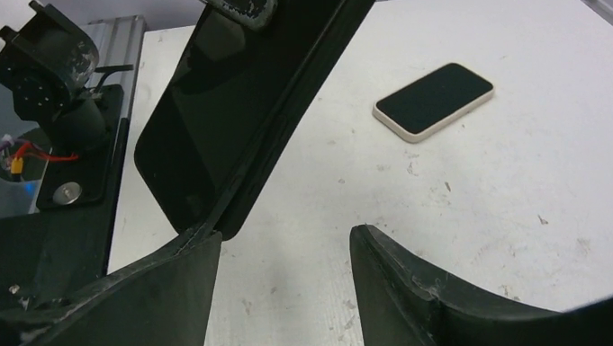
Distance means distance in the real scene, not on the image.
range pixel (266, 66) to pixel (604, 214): 394 millimetres
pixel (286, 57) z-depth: 142 millimetres
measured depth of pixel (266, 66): 148 millimetres
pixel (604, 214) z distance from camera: 386 millimetres
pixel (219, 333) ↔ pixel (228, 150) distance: 219 millimetres
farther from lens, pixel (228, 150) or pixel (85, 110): pixel (85, 110)
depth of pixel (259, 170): 149 millimetres
